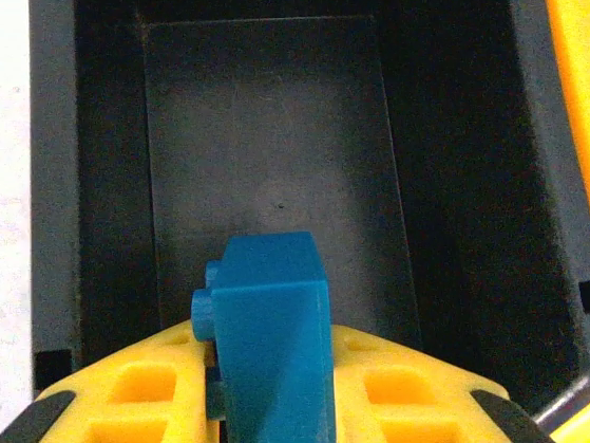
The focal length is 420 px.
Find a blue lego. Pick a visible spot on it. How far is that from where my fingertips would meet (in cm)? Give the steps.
Where the fingertips would meet: pixel (271, 347), depth ≈ 9.3 cm
Blue lego: pixel (268, 337), depth ≈ 6.8 cm
Ahead = object depth - fingertip depth = 6.8 - 9.3 = -2.5 cm
Right of the fingertips ≈ -0.1 cm
Down from the fingertips ≈ -1.1 cm
Distance = √(ahead² + right² + down²) = √((-2.5)² + (-0.1)² + (-1.1)²) = 2.7 cm
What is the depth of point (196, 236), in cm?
15.5
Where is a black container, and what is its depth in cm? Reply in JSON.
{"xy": [52, 201], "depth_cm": 8.0}
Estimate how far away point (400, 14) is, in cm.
15.4
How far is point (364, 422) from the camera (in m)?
0.058
